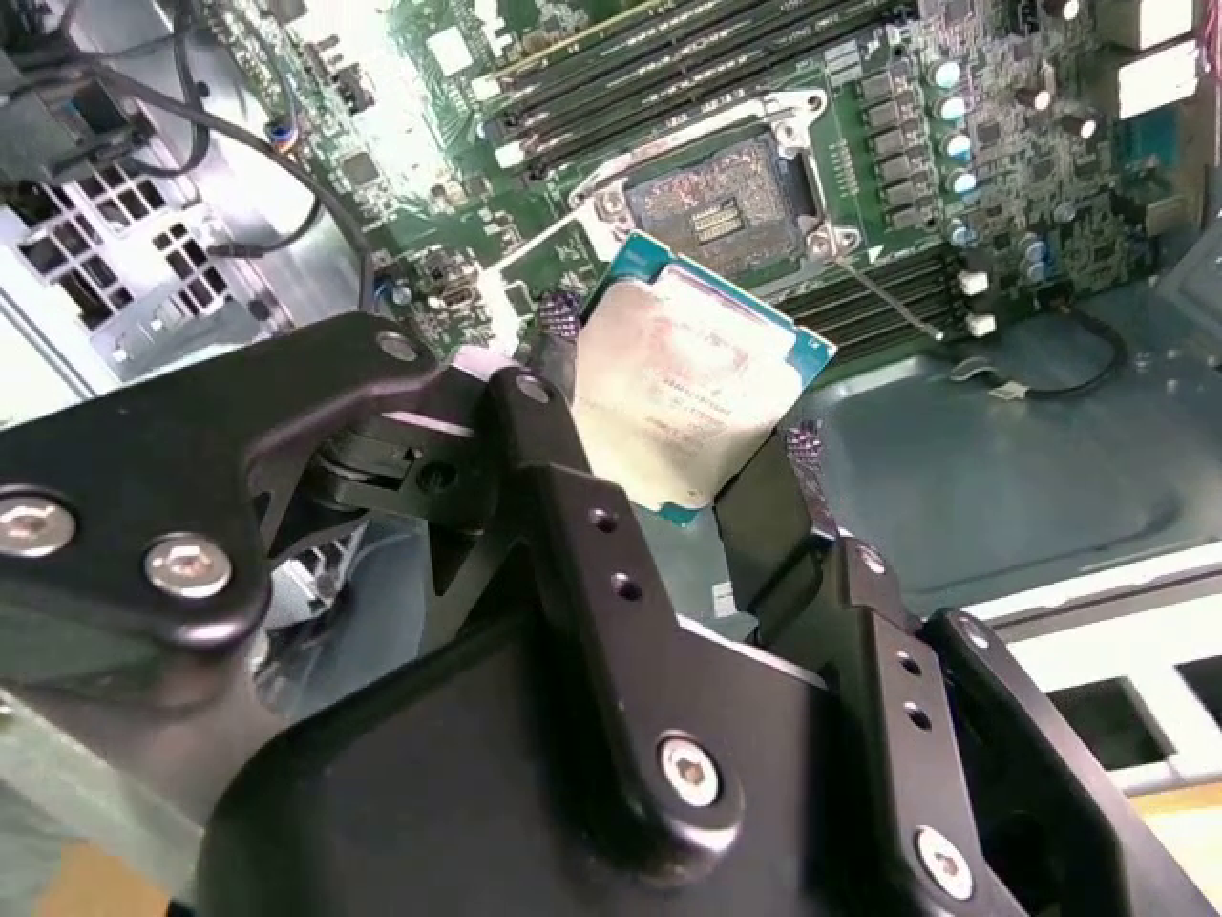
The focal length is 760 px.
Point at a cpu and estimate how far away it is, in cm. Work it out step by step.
Pixel: (686, 392)
Edges: (581, 331), (763, 440)
Size in the image = sqrt((763 - 581)^2 + (440 - 331)^2) = 212 px
Actual size ≈ 4.2 cm
Depth = focal length * actual size / size in the image = 760 * 4.2 / 212 = 15.1 cm
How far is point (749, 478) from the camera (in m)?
0.151
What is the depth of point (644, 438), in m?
0.150
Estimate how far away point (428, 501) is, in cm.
10.6
